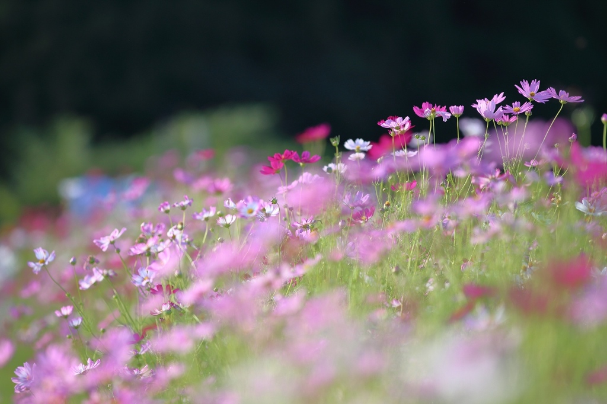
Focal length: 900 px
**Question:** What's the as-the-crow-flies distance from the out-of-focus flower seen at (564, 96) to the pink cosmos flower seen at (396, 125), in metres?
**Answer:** Estimated: 0.30 m.

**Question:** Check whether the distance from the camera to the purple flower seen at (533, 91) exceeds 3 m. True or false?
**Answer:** False

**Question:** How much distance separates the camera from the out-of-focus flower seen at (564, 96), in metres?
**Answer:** Maybe 1.61 m.

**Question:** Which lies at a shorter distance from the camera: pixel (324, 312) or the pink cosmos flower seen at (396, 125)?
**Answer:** Pixel (324, 312), I think.

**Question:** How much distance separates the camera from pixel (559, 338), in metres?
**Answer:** Maybe 1.25 m.

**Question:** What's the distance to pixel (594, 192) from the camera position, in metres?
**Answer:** Estimated at 1.61 m.

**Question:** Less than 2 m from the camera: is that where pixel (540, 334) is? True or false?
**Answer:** True

